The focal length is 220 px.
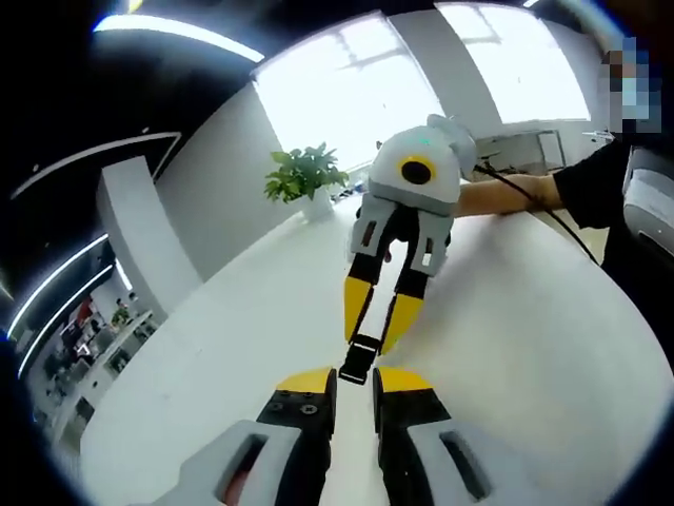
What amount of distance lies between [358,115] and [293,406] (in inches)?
99.55

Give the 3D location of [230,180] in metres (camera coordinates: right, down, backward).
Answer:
(-1.565, -1.133, -2.536)

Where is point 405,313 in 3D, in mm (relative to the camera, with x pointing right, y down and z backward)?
(44, 36, -159)

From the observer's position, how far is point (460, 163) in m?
0.15

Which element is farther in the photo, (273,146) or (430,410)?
(273,146)

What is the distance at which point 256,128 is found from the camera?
214.8cm

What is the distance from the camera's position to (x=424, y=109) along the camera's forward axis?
179.4cm

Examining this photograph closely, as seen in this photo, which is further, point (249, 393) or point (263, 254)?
point (263, 254)

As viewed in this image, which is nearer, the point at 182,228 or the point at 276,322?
the point at 276,322

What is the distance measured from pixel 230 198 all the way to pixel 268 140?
3.207 ft

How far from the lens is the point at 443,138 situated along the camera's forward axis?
0.474ft

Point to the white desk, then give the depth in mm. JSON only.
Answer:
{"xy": [526, 337], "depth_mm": 118}

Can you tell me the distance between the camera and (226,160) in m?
2.41

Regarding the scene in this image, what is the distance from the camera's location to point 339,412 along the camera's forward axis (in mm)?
141

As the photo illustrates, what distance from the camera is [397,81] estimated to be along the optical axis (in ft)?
5.60

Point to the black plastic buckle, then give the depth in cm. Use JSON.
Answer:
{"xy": [358, 357], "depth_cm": 14.8}

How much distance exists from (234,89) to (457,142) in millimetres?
3163

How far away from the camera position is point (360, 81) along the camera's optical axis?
5.828 ft

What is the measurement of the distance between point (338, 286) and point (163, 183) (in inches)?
172.35
